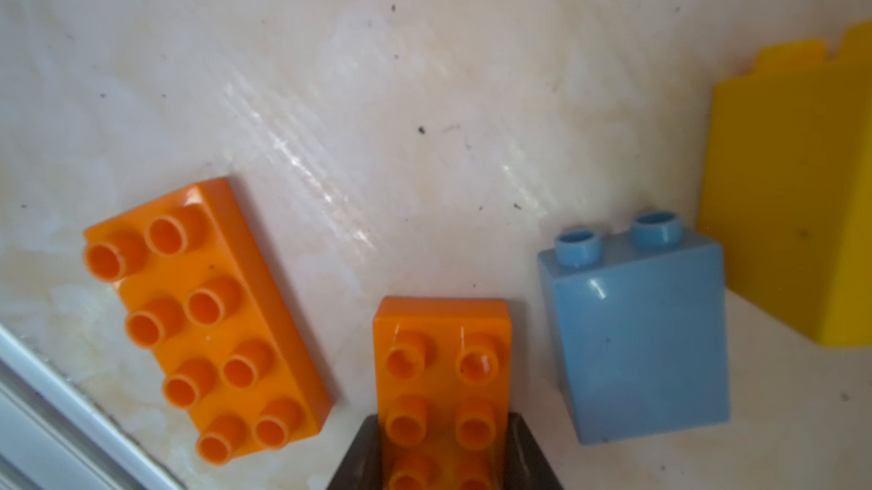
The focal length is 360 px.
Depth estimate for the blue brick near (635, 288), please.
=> Around 6.9 centimeters.
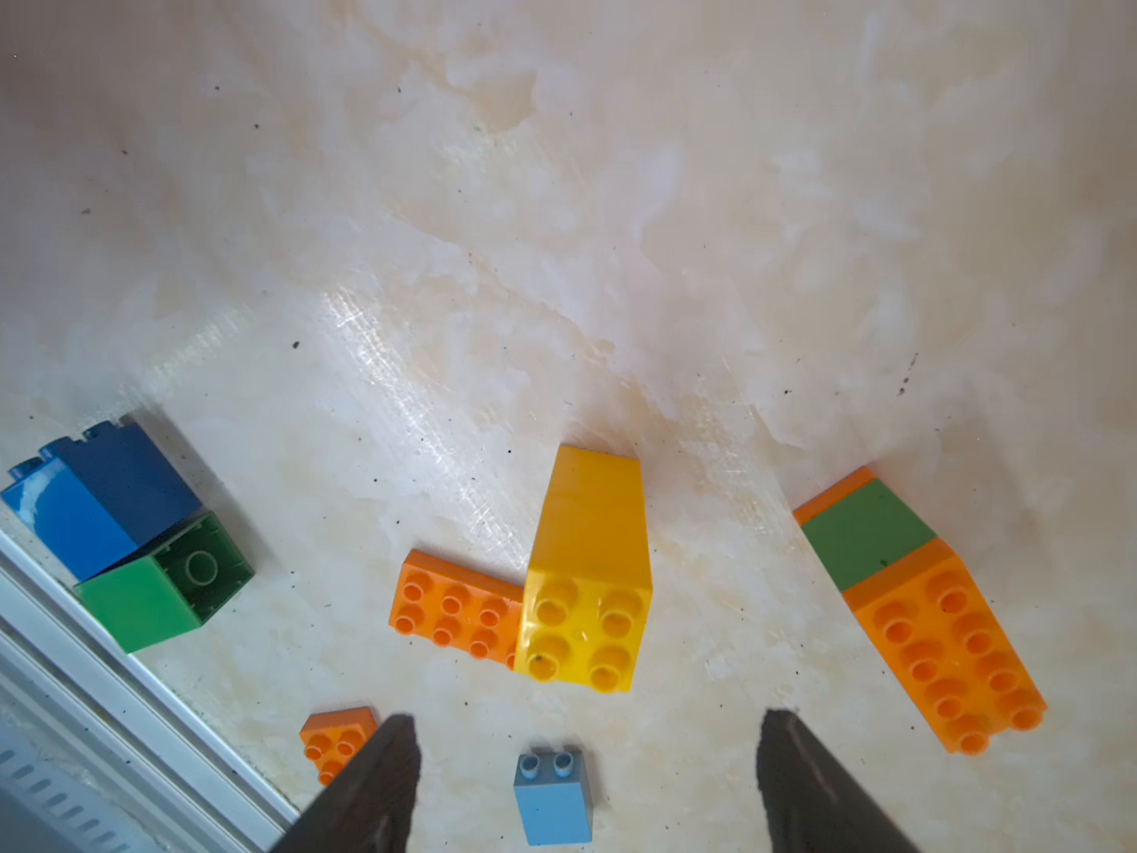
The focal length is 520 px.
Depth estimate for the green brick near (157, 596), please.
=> Around 19.4 centimeters.
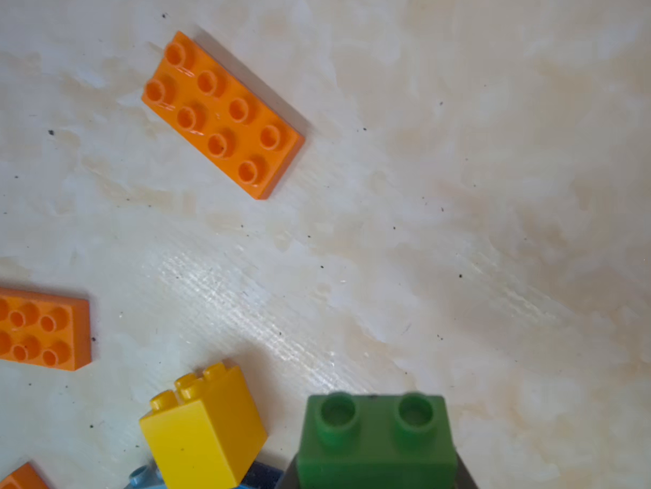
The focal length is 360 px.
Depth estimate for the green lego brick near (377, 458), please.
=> Around 7.1 centimeters.
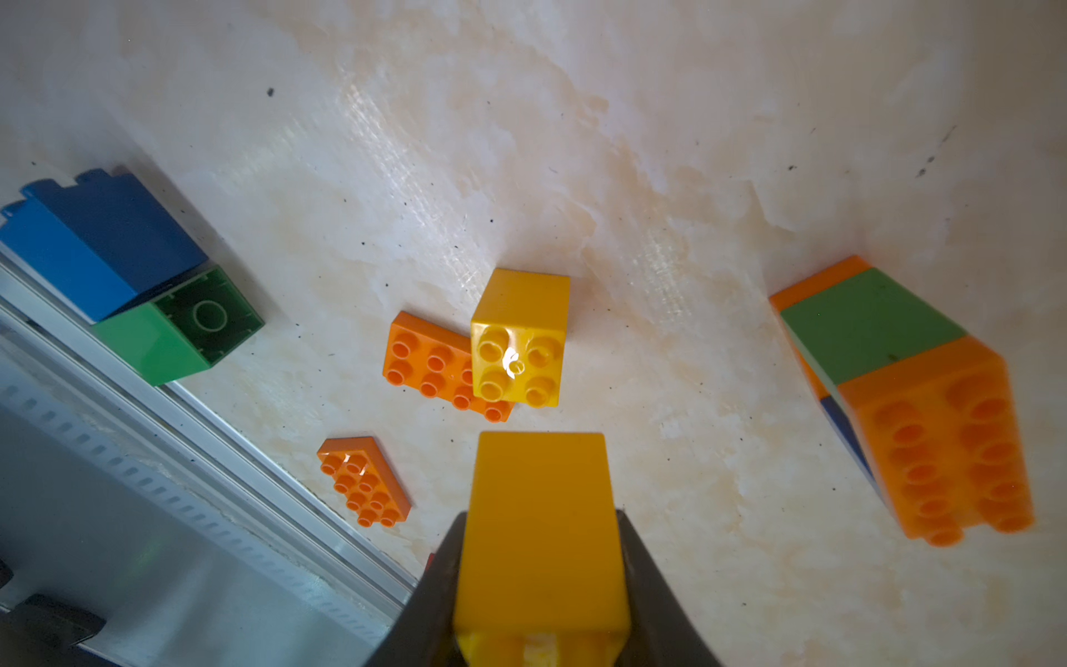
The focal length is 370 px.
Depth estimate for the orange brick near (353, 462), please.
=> Around 21.0 centimeters.
